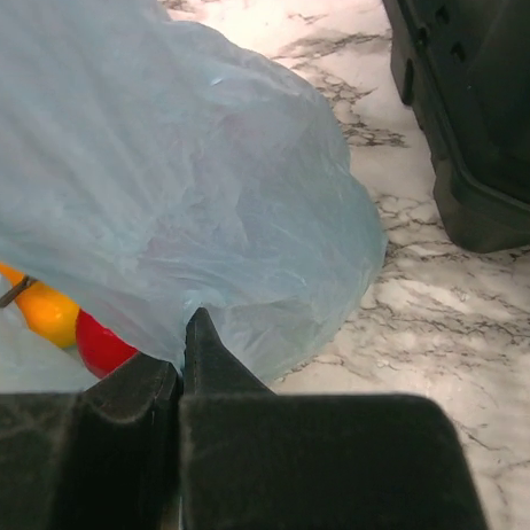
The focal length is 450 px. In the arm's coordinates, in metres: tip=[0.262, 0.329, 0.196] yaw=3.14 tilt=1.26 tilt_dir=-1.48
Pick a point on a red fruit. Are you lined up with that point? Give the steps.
Red fruit: at (99, 350)
Spot straight below the gripper: (270, 380)
Gap right in the picture ≈ -0.095 m
Gap up in the picture ≈ 0.015 m
Picture right, in the arm's axes = (cos(yaw), sin(yaw)) = (cos(3.14), sin(3.14)) = (-1.000, 0.002)
Picture up, in the arm's axes = (-sin(yaw), cos(yaw)) = (-0.002, -1.000)
Move = gap right × picture right + gap up × picture up = -0.095 × (-1.000, 0.002) + 0.015 × (-0.002, -1.000) = (0.095, -0.015) m
Goal = tip + move = (0.262, 0.329) + (0.095, -0.015) = (0.357, 0.314) m
Length of the move = √(0.095² + (-0.015)²) = 0.096 m
Lined up (within 0.02 m)? 0.096 ≥ 0.02, so no
